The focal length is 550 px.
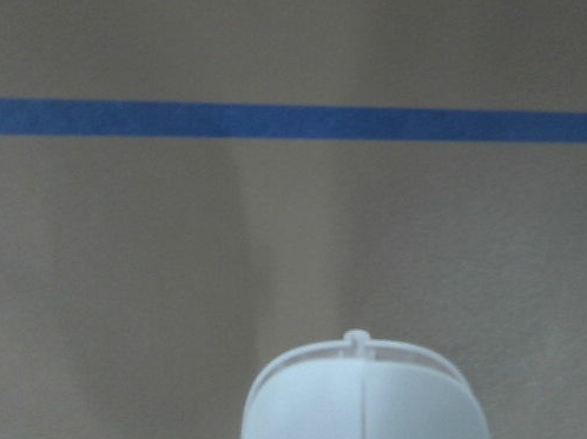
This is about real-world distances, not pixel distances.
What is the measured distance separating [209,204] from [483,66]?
0.098 m

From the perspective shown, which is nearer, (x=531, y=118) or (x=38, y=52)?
(x=38, y=52)

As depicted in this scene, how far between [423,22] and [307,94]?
4.2cm

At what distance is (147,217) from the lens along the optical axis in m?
0.173

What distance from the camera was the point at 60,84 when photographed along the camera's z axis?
0.521 ft

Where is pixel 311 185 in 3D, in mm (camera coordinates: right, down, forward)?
(6, -11, 176)

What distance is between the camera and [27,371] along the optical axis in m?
0.182

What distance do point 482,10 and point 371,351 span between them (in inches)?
4.30

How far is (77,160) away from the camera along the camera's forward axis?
0.166 m

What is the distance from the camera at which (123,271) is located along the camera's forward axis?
17.7cm

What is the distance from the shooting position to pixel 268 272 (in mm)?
182

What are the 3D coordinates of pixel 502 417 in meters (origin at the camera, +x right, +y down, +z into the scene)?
(0.080, 0.076, 0.205)

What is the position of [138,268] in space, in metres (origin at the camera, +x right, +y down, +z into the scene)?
(-0.049, 0.016, 0.177)

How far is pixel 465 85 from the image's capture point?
0.571ft

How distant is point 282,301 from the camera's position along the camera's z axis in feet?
0.608

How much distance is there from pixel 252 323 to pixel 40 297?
68 millimetres

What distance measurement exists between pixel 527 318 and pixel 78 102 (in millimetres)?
167

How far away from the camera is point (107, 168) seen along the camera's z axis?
167mm

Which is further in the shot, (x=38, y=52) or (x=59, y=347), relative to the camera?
(x=59, y=347)

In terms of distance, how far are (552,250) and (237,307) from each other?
11.3 cm
